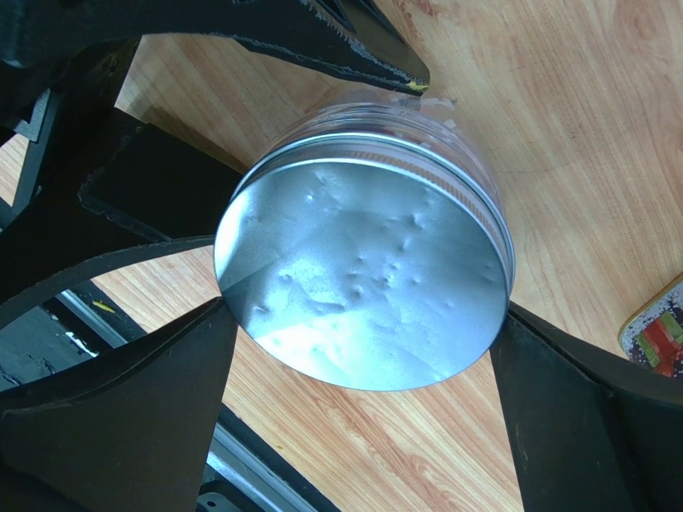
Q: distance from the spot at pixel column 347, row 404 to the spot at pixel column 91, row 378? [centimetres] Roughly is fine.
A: Around 19 cm.
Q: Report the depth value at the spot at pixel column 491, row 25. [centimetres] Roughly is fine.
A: Around 15 cm.
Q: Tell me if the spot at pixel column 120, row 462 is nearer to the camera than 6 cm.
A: No.
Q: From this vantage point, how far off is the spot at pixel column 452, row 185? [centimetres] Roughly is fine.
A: Around 11 cm.
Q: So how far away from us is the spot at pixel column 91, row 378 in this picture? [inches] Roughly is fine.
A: Around 3 in.
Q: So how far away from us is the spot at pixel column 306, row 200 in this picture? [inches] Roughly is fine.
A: Around 4 in.
